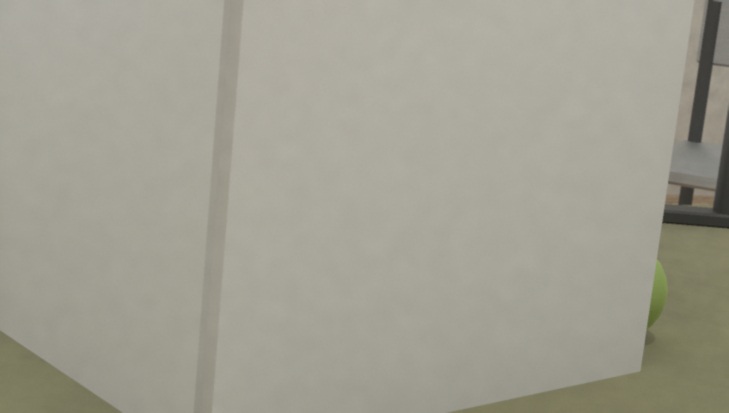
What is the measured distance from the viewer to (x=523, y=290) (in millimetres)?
660

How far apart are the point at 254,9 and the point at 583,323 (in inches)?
10.69

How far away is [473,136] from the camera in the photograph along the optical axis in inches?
24.18

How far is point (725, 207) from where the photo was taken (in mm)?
1152

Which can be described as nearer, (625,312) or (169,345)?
(169,345)

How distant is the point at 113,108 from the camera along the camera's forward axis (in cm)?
59.5

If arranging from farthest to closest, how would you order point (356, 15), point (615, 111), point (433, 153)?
point (615, 111) → point (433, 153) → point (356, 15)

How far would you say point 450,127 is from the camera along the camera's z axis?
604 millimetres

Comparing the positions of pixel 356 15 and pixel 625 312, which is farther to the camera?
pixel 625 312

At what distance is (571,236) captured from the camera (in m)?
0.674

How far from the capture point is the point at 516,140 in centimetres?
63.3

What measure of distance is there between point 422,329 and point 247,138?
0.466ft

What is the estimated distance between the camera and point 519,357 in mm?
669

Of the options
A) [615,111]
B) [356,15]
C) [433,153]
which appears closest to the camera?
[356,15]

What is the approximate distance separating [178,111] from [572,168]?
0.695ft

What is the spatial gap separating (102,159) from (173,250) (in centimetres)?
6.9

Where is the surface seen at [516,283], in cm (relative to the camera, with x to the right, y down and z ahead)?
(7.4, 3.8, 65.5)

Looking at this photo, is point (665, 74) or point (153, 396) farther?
point (665, 74)

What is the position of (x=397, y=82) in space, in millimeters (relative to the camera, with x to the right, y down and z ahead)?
(14, -54, 578)

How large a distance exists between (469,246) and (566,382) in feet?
0.375

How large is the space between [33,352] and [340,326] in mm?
178

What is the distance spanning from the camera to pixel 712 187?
7.759 ft

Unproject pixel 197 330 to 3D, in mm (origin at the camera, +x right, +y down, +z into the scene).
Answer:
(-69, 51, 551)
